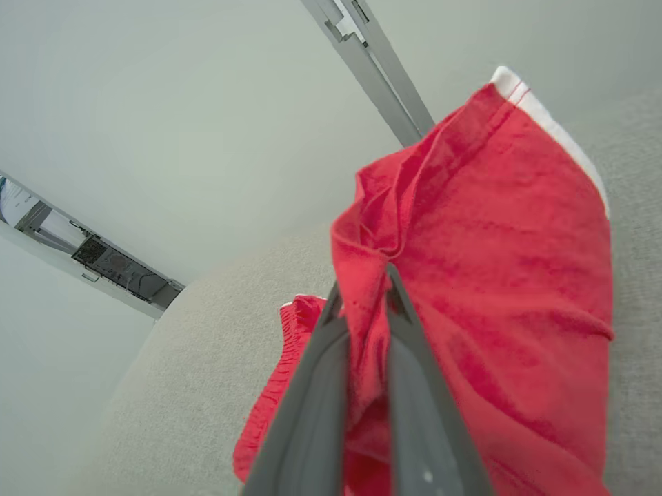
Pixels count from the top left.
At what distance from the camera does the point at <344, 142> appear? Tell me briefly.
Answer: 666 millimeters.
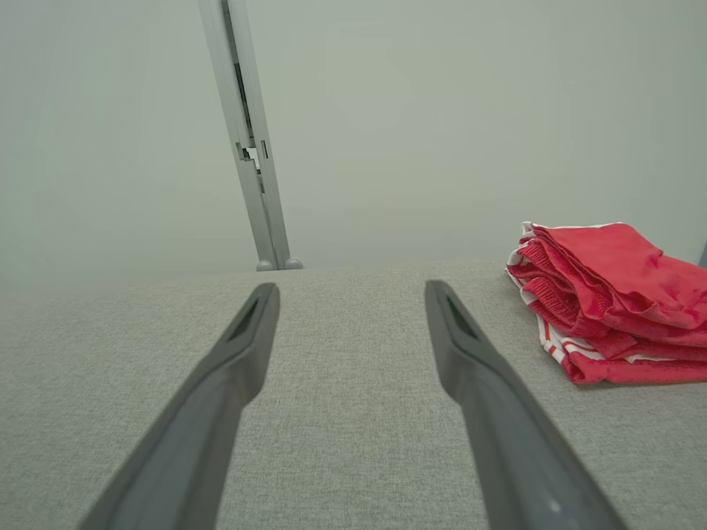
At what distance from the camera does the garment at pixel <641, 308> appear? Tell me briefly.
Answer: 246 millimeters.
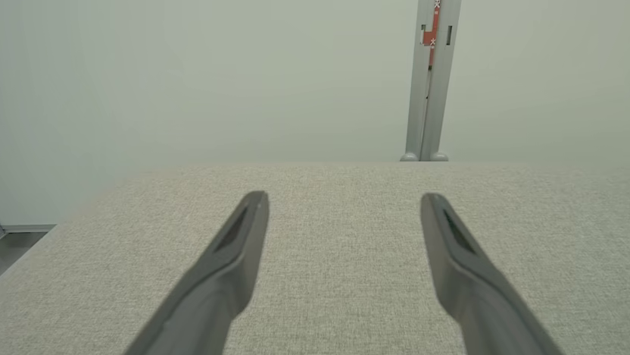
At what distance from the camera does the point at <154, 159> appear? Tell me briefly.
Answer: 821 millimeters.
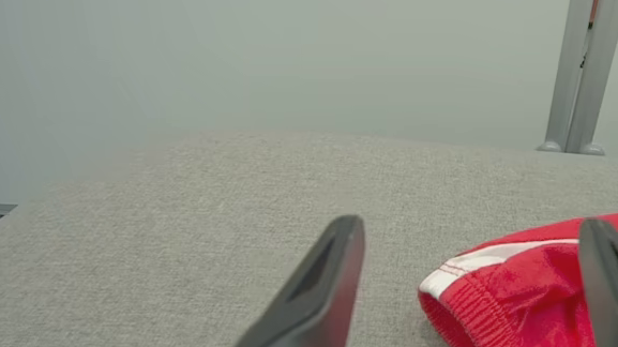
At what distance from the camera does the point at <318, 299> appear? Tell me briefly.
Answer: 83 millimeters.
